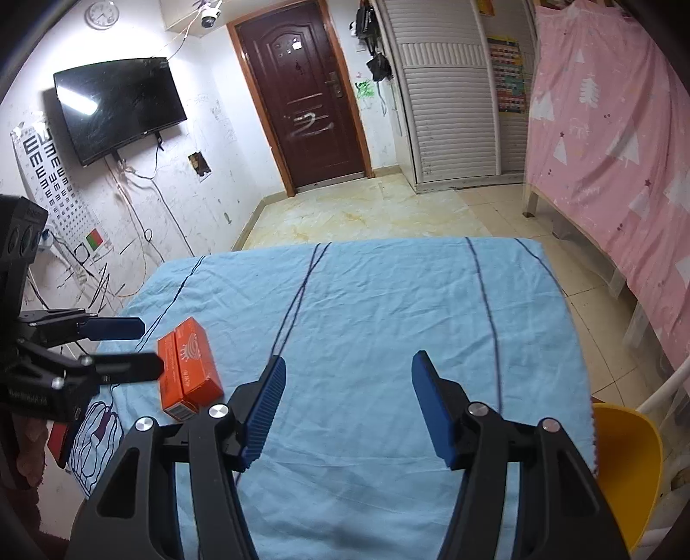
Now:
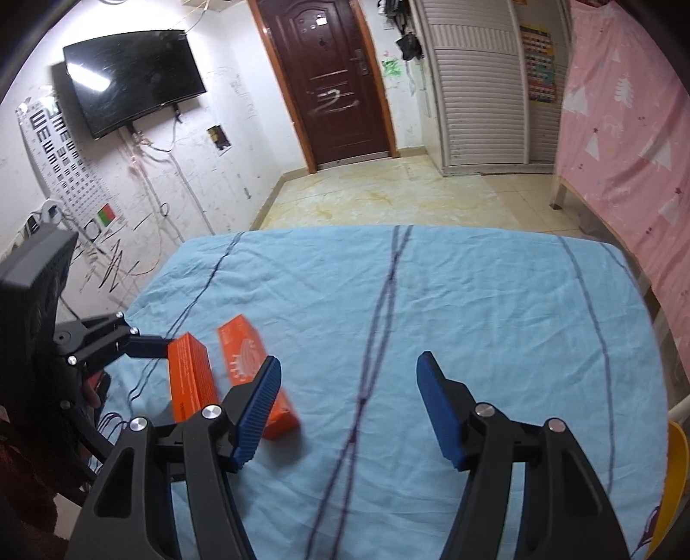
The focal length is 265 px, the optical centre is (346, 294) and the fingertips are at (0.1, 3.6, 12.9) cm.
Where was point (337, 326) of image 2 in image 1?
[258, 324]
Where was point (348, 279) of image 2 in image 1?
[272, 288]
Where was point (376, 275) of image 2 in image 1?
[292, 284]
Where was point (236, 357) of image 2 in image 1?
[184, 346]
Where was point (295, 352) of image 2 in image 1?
[227, 344]
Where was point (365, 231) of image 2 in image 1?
[295, 250]
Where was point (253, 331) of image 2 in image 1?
[201, 330]
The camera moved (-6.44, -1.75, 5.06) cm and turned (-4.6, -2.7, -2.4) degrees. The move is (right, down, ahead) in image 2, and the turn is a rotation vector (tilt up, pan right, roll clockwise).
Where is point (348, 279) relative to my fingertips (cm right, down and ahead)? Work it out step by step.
Match in image 1: (272, 288)
Lens distortion: small
With the camera's turn undone = (272, 288) rotated by (4.6, 2.7, 2.4) degrees = (286, 264)
Disparity in x = 286 - 348 = -62 px
Pixels from centre = 286 - 346 = -60 px
Depth = (focal length * move right - pixels from centre * move ahead) / disparity = (265 * (-6.44) - (-60) * 5.06) / (-62) = (-1706.6 - (-303.6)) / (-62) = -1403 / (-62) = 22.6 cm
Right of the camera = (x - centre x) * depth / focal length = (348 - 346) * 22.6 / 265 = 0.2 cm
Down from the camera = (y - centre y) * depth / focal length = (279 - 294) * 22.6 / 265 = -1.3 cm
Offset = (right, down, depth) - fingertips = (0.2, -1.3, 22.6) - (0.1, 3.6, 12.9) = (0.1, -4.9, 9.7) cm
Would closing now pinch that exact spot? no
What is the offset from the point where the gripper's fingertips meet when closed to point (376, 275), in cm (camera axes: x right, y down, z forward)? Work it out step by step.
Match in image 1: (292, 284)
Lens distortion: small
With the camera's turn undone = (292, 284) rotated by (4.6, 2.7, 2.4) degrees = (305, 261)
Disparity in x = 305 - 376 = -71 px
Pixels from centre = 305 - 346 = -41 px
Depth = (focal length * move right - pixels from centre * move ahead) / disparity = (265 * (-6.44) - (-41) * 5.06) / (-71) = (-1706.6 - (-207.46)) / (-71) = -1499.14 / (-71) = 21.1 cm
Right of the camera = (x - centre x) * depth / focal length = (376 - 346) * 21.1 / 265 = 2.4 cm
Down from the camera = (y - centre y) * depth / focal length = (275 - 294) * 21.1 / 265 = -1.5 cm
Offset = (right, down, depth) - fingertips = (2.4, -1.5, 21.1) - (0.1, 3.6, 12.9) = (2.3, -5.1, 8.2) cm
Would closing now pinch that exact spot? no
